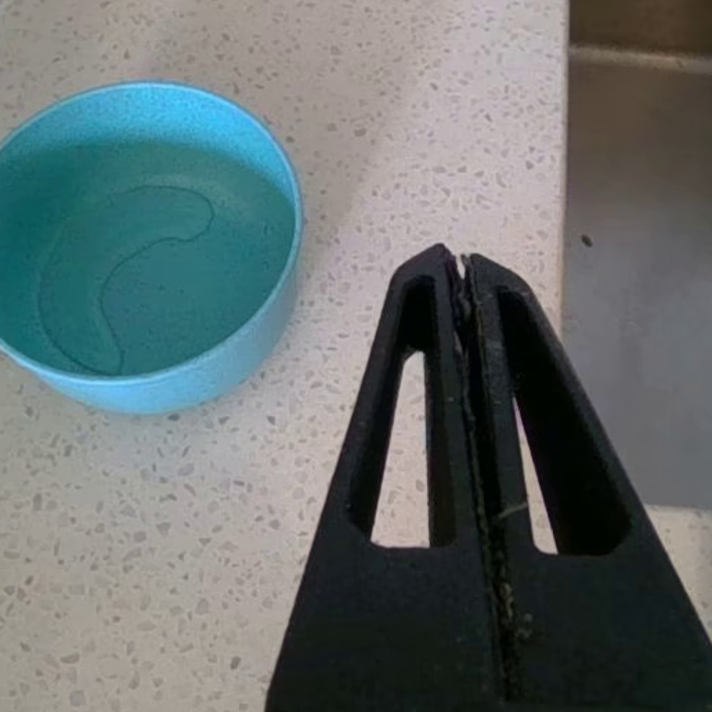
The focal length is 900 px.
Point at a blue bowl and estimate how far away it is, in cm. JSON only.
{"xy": [129, 214], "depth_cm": 34.0}
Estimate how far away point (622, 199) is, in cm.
64.4
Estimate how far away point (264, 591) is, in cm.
29.7
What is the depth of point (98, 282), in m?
0.337
